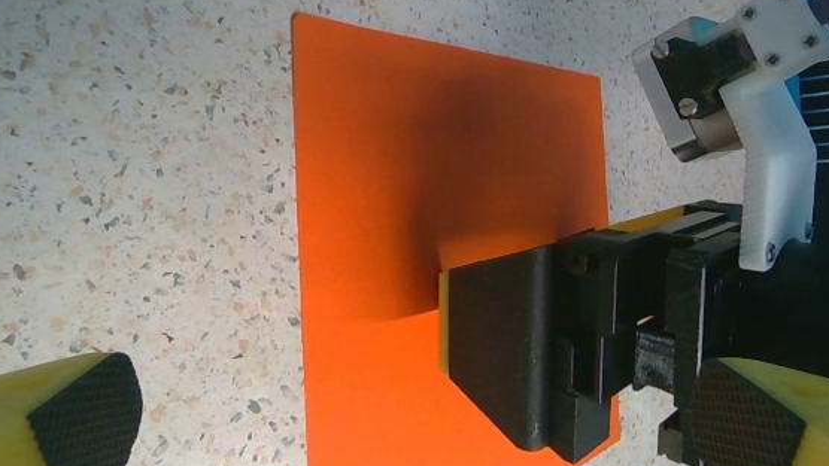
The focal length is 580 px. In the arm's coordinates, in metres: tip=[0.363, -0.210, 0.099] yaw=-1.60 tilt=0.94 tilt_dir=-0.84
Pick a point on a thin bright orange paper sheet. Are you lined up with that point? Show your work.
Thin bright orange paper sheet: pixel (446, 157)
Going straight down, the gripper lands at: (184, 325)
Gap right in the image ≈ 0.101 m
Gap up in the image ≈ 0.056 m
Image right, in the arm's axes = (cos(yaw), sin(yaw)) = (cos(-1.60), sin(-1.60)) = (-0.029, -1.000)
Image up, in the arm's axes = (-sin(yaw), cos(yaw)) = (1.000, -0.029)
Move = gap right × image right + gap up × image up = 0.101 × (-0.029, -1.000) + 0.056 × (1.000, -0.029) = (0.053, -0.103) m
Target = tip + move = (0.363, -0.210) + (0.053, -0.103) = (0.416, -0.313) m
Distance to move = √(0.053² + (-0.103)²) = 0.116 m
Lined up (within 0.02 m)? 0.116 ≥ 0.02, so no
